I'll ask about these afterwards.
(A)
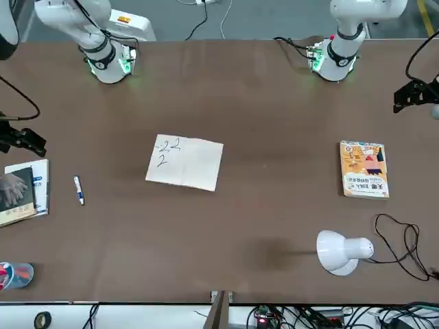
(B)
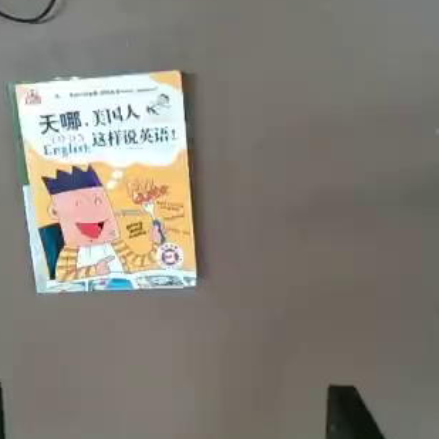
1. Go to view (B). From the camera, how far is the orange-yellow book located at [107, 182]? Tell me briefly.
Roughly 593 millimetres.
